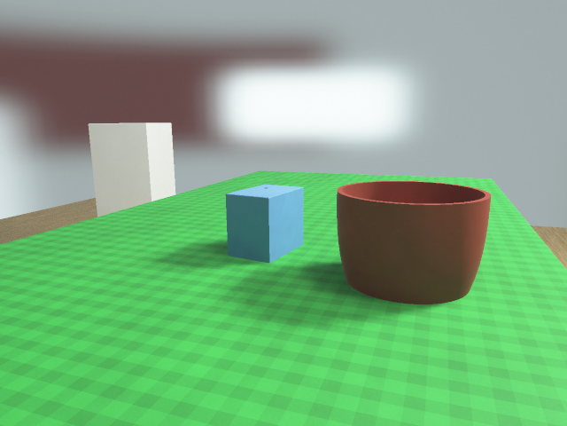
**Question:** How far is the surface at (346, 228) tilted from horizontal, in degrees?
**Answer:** Approx. 87°

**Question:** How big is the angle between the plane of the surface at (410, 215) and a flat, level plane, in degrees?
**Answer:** Approx. 90°

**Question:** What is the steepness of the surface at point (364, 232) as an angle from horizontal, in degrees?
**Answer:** Approx. 87°

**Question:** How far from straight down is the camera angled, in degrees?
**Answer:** Approx. 78°

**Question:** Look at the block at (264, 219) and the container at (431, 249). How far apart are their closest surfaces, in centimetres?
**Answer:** Approx. 6.1 centimeters

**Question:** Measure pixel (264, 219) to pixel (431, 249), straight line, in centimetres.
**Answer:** Approx. 15.2 centimeters

